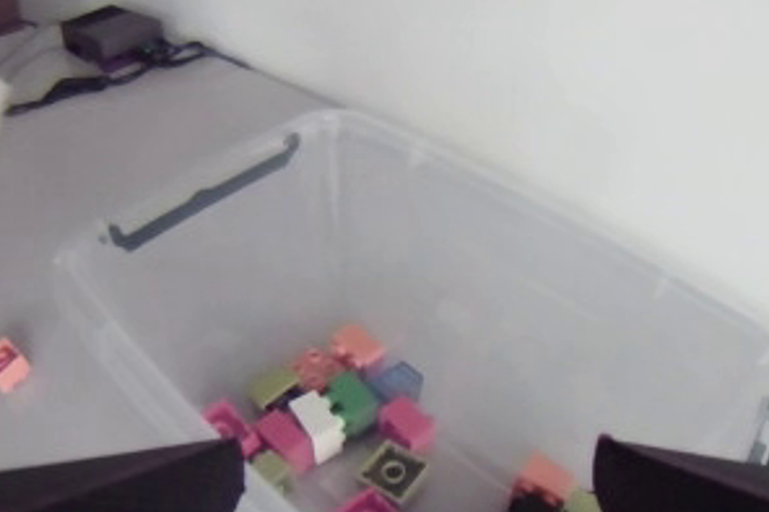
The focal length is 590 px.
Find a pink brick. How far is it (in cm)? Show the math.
Pixel: (284, 437)
Endpoints: (264, 416), (313, 466)
Size in the image = sqrt((313 - 264)**2 + (466 - 416)**2) = 70 px
Actual size ~ 4.2 cm
Distance from the camera = focal length * actual size / size in the image = 590 * 4.2 / 70 = 35.4 cm
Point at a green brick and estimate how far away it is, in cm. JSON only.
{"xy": [354, 398], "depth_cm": 35.8}
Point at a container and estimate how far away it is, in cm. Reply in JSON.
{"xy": [336, 224], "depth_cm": 36.0}
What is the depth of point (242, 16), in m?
0.744
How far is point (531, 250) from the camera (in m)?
0.278
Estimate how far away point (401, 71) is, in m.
0.620
